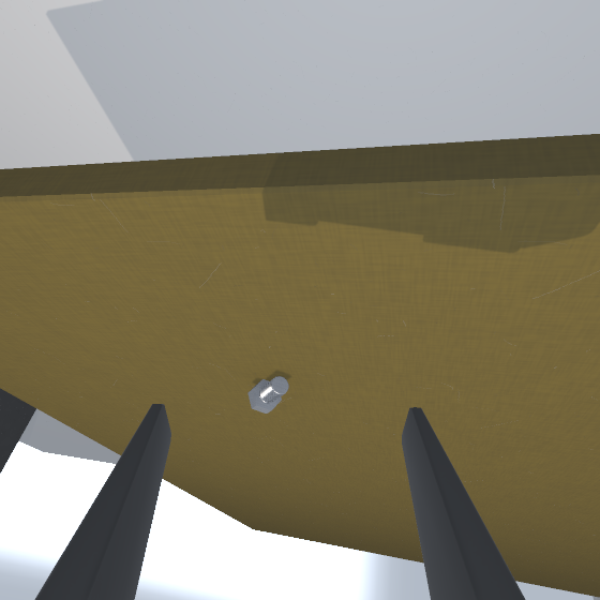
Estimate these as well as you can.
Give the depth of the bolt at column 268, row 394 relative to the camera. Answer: It's 0.359 m away.
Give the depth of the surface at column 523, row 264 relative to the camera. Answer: It's 0.205 m away.
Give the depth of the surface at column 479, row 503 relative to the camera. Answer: It's 0.600 m away.
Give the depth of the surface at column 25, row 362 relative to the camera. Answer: It's 0.469 m away.
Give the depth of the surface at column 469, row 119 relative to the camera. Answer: It's 0.863 m away.
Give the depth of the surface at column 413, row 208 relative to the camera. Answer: It's 0.190 m away.
